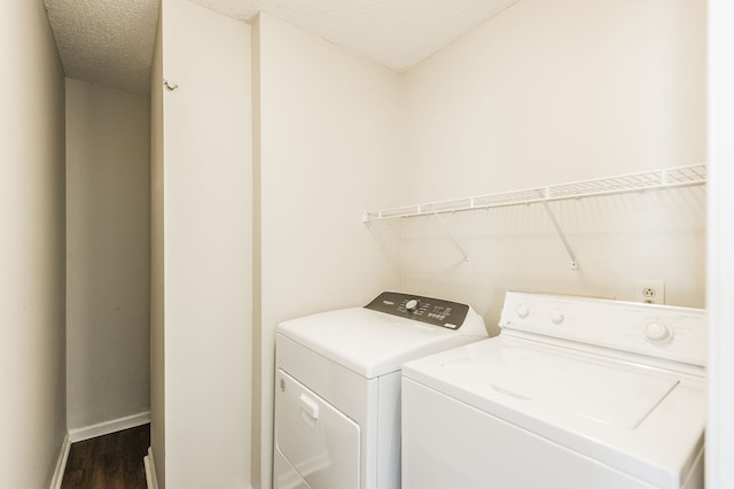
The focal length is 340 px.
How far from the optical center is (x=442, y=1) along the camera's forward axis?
155cm

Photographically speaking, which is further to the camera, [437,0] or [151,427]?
[151,427]

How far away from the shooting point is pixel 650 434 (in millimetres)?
660

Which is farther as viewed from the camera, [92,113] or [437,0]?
[92,113]

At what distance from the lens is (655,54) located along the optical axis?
1149 millimetres

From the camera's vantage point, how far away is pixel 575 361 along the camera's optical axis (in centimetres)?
108

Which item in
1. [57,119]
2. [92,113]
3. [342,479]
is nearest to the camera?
[342,479]

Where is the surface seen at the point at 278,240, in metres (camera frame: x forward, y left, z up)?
(1.66, 0.43, 0.02)

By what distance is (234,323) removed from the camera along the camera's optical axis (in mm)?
1654

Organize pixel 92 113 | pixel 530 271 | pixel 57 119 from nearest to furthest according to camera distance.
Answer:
pixel 530 271 < pixel 57 119 < pixel 92 113

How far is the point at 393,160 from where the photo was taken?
215cm

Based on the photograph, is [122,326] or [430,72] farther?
[122,326]

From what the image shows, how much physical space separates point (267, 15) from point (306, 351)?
1.56 m

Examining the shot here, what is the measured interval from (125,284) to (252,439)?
1.60 meters

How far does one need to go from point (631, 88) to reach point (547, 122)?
0.30m

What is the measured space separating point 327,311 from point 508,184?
1090 mm

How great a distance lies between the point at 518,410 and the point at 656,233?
2.74 ft

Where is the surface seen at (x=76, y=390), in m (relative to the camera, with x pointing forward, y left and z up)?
(2.36, 2.00, -1.00)

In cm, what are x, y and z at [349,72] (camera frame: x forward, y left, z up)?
(195, 10, 97)

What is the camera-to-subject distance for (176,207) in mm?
1517

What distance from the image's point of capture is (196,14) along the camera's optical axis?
5.16 feet

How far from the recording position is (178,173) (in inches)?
59.9

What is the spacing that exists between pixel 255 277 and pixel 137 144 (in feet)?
5.60
